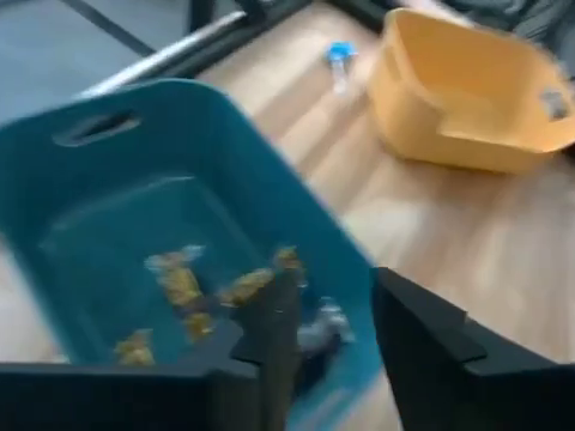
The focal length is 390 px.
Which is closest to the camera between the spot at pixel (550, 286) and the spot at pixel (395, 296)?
spot at pixel (395, 296)
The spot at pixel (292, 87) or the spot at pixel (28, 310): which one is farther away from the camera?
spot at pixel (292, 87)
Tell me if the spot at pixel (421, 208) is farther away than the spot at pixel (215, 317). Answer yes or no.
yes
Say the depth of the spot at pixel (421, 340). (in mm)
71
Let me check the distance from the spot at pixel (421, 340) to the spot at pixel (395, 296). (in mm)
14
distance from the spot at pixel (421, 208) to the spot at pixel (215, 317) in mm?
212
